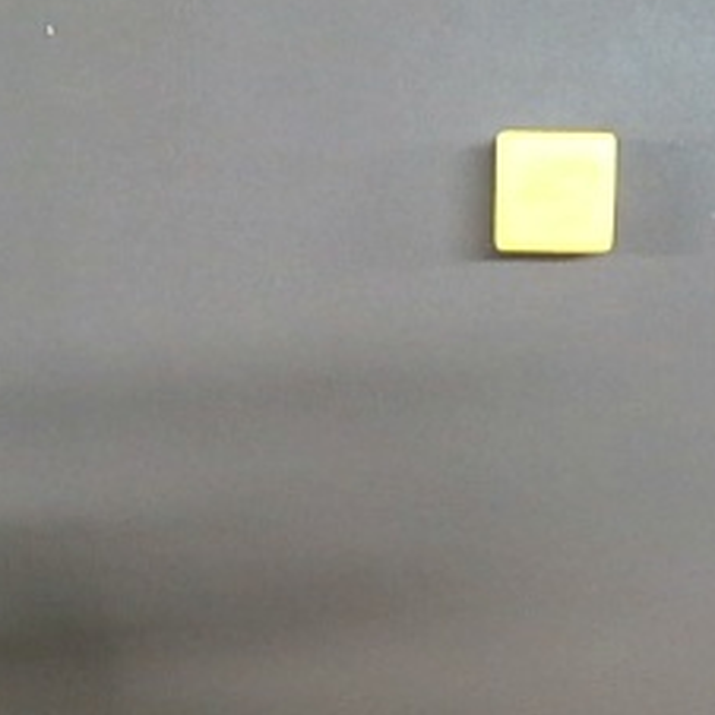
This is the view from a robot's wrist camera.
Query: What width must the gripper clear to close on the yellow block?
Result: 4.9 cm
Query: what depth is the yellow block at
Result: 52.2 cm
